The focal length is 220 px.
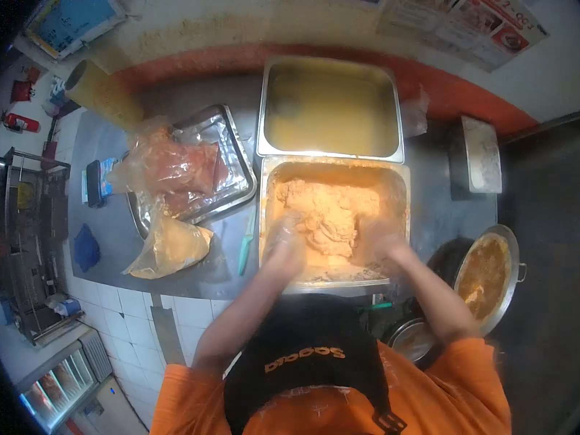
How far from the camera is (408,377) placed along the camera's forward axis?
20.9 cm

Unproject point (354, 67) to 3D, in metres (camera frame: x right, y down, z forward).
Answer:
(0.162, -0.398, 0.475)

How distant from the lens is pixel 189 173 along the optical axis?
0.504 m

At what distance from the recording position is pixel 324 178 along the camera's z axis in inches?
21.30

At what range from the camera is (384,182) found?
1.719ft

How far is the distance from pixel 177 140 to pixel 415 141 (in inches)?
35.01

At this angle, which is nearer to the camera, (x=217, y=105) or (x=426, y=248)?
(x=217, y=105)

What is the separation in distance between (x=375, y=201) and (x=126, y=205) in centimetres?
70.9

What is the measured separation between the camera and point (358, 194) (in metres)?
0.569

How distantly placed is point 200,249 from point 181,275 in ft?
0.394

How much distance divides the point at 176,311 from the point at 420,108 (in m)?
1.852

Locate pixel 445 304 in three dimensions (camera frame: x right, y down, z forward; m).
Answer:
(0.259, 0.151, 0.290)

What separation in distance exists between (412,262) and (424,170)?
0.631m

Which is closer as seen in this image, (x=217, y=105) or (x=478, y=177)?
(x=217, y=105)

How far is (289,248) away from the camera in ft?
1.313

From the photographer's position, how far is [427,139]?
796mm

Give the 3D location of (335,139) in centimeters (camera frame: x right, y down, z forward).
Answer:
(11.5, -20.1, 54.3)

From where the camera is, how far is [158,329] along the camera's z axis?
4.661 ft

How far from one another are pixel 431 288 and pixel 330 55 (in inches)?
23.68

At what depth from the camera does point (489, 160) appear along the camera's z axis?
2.384 ft
